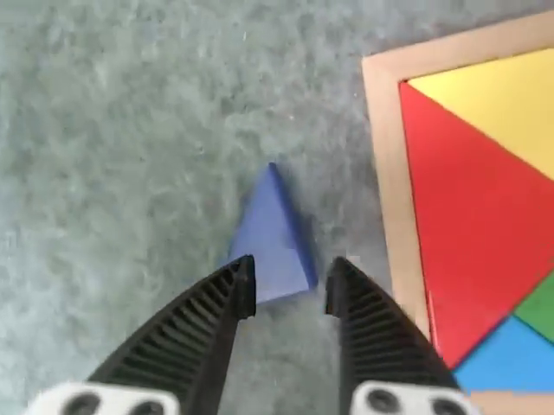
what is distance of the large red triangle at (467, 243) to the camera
12.0 centimeters.
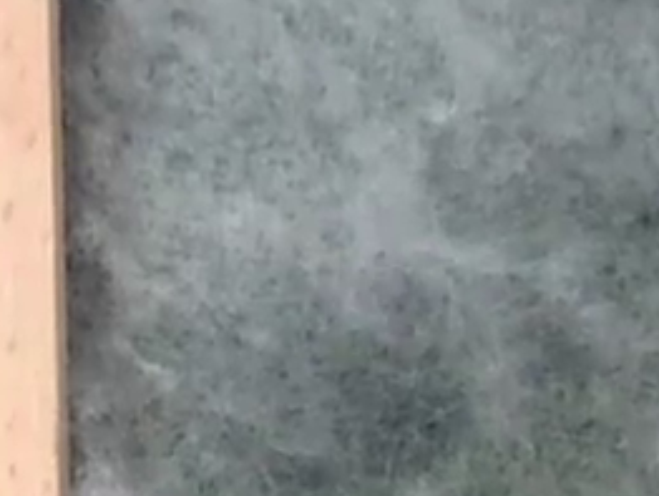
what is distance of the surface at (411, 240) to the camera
14.3 centimeters.
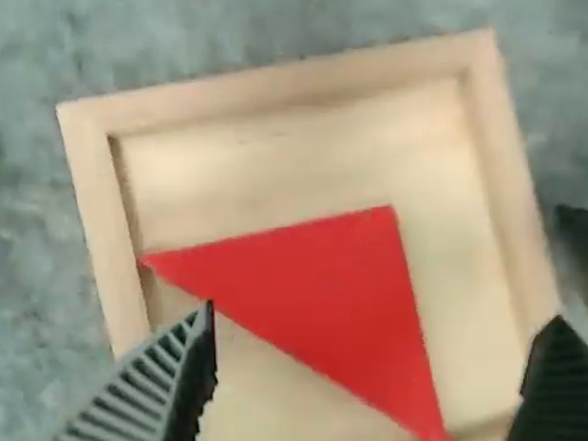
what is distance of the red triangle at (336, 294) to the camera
14.4 centimeters.
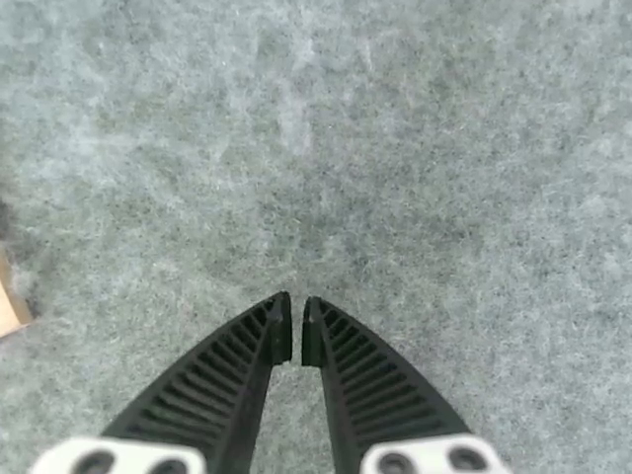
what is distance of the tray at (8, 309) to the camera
13.9 centimeters.
